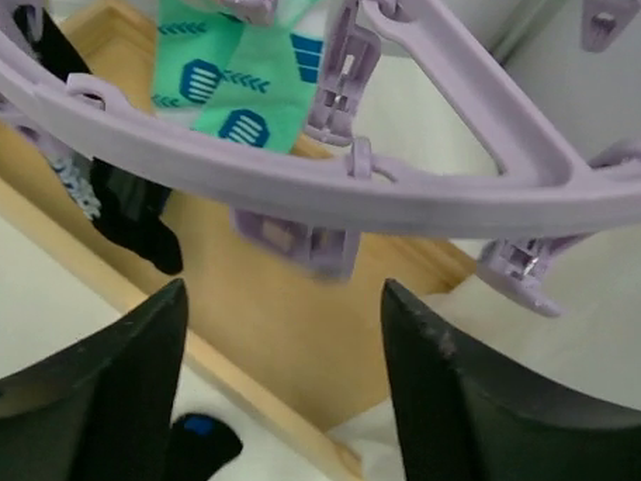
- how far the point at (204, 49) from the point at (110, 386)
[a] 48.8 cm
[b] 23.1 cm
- [a]
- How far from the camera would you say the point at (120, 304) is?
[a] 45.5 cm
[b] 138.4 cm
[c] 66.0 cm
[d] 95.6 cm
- [a]
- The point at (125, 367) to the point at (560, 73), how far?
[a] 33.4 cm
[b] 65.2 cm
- [b]
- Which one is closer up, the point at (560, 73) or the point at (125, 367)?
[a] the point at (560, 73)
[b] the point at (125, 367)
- [b]
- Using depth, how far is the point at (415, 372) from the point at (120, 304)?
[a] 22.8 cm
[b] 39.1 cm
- [b]
